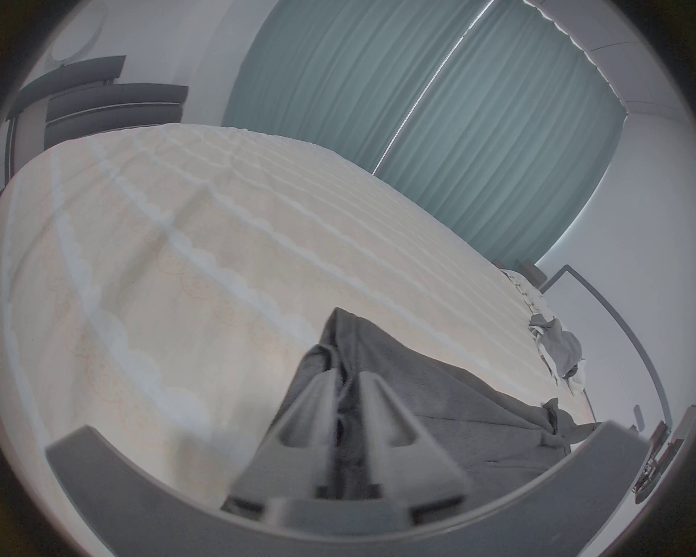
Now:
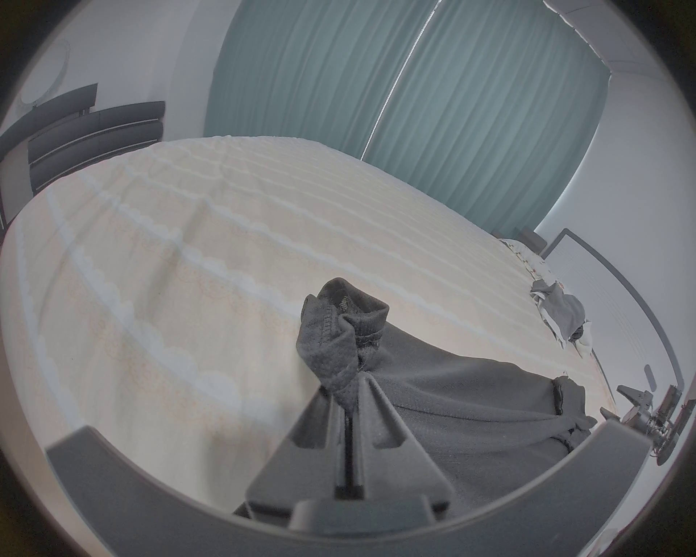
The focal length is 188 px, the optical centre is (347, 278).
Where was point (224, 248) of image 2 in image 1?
[218, 241]
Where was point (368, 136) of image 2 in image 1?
[382, 152]
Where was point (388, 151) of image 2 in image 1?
[400, 170]
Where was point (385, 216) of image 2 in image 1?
[395, 233]
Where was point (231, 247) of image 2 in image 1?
[226, 241]
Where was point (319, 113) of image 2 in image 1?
[338, 124]
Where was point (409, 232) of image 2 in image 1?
[417, 252]
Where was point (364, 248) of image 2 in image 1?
[372, 263]
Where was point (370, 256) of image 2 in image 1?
[378, 273]
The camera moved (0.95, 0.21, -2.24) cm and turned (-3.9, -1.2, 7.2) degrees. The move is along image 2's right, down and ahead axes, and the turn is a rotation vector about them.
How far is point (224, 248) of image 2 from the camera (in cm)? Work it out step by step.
In image 1: (218, 241)
Lens distortion: too large to triangulate
Depth: about 15.7 cm
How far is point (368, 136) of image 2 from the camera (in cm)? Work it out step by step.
In image 1: (382, 152)
Lens distortion: too large to triangulate
Depth: about 121.3 cm
